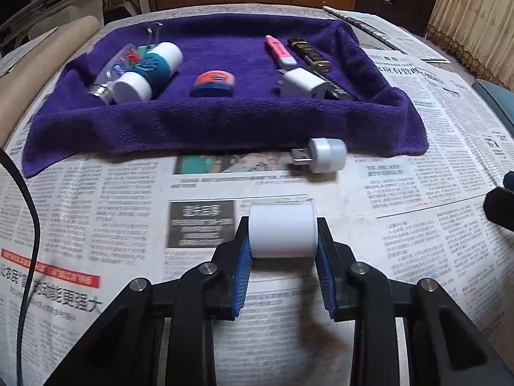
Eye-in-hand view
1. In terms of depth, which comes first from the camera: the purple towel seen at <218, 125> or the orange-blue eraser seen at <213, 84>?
the purple towel
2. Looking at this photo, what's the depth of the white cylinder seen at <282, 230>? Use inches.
4.1 inches
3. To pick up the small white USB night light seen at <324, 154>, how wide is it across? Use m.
0.022 meters
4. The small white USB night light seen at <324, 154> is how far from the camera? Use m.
0.143 meters
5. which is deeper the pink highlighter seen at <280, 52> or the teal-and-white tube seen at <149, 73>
the pink highlighter
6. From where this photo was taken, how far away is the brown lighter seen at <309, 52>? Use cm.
24.9 centimeters
